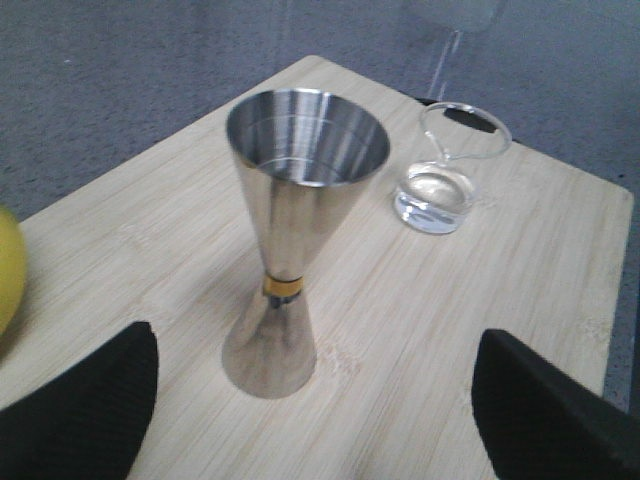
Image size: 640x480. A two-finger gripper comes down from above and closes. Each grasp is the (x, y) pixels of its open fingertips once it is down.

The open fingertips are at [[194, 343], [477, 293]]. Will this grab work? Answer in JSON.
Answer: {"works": false, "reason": "misses"}

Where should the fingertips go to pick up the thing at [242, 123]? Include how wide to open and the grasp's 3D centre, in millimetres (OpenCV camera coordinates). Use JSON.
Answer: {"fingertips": [[189, 186], [402, 225]], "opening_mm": 71, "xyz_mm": [-8, -5, 162]}

